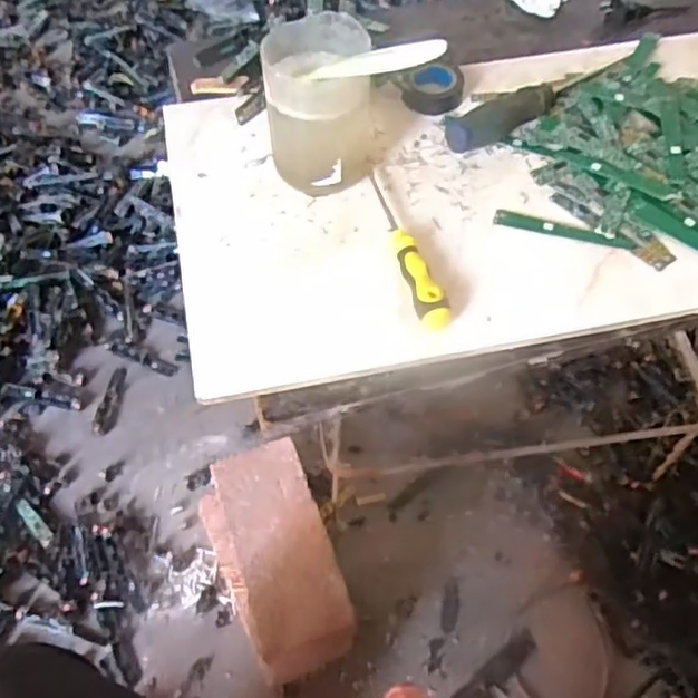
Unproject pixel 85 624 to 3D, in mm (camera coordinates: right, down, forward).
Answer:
(-284, 297, 781)

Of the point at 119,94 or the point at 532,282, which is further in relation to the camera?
the point at 119,94

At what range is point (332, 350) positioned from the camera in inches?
18.79

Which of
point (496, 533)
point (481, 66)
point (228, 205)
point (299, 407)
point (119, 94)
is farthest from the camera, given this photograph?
point (119, 94)

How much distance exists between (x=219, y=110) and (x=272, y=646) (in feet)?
1.624

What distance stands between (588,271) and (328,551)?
0.406 m

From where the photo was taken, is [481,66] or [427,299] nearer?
[427,299]

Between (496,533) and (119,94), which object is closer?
(496,533)

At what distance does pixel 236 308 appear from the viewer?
48.5 centimetres

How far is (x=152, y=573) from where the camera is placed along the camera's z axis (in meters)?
0.821

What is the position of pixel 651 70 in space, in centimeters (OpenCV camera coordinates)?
(26.0, -23.9, 62.2)

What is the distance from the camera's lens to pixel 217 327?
47.4cm

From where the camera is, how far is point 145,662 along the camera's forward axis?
0.768 metres

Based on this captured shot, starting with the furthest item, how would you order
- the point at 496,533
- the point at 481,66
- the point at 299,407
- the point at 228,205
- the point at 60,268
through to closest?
the point at 60,268, the point at 496,533, the point at 481,66, the point at 228,205, the point at 299,407

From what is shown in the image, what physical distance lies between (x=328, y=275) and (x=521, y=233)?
0.476 feet

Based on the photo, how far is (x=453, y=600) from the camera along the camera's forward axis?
823mm

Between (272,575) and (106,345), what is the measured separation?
426 millimetres

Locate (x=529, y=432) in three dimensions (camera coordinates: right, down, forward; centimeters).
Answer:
(22.8, 10.5, 91.8)

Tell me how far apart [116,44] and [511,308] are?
109.0cm

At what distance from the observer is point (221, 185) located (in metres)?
0.549

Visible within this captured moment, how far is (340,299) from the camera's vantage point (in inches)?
19.58

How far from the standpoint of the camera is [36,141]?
1.169m

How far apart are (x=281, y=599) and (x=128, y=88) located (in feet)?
3.004
